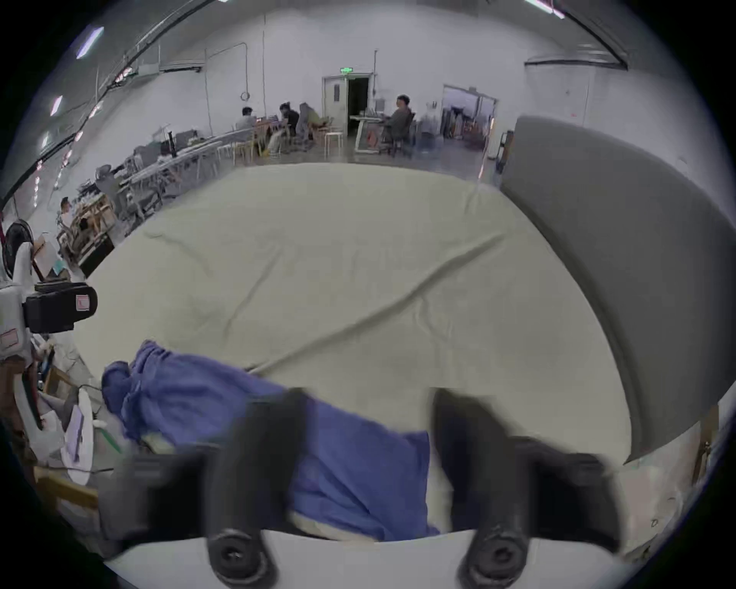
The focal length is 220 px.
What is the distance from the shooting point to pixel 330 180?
92.4cm

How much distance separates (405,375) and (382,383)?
0.037 meters

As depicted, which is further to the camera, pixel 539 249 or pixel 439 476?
pixel 539 249

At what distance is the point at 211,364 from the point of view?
27.5 cm

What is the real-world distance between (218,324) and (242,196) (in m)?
0.718

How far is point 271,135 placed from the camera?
12.622ft

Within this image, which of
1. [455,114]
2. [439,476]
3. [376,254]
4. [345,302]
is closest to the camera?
[439,476]

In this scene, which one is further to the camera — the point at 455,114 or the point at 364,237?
the point at 455,114

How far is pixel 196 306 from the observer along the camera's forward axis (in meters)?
0.377

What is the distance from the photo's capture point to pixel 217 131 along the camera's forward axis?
16.734ft

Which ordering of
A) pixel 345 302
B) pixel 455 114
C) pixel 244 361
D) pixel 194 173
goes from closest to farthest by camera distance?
pixel 244 361, pixel 345 302, pixel 194 173, pixel 455 114

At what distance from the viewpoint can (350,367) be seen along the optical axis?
1.037 ft

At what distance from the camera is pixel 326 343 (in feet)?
1.124

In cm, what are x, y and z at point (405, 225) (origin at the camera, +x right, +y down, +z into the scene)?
(11.4, -20.9, 63.1)

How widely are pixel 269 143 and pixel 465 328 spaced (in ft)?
17.132

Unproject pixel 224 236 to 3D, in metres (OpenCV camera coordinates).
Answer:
(-0.443, -0.179, 0.564)

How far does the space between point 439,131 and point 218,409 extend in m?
6.847

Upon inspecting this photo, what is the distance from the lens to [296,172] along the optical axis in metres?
1.047

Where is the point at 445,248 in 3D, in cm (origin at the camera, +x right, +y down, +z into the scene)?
(20.9, -12.4, 55.4)

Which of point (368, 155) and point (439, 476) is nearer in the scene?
point (439, 476)

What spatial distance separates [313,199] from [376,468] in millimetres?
809

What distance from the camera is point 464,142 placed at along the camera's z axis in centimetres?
523.1

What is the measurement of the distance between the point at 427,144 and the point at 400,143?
1655 mm
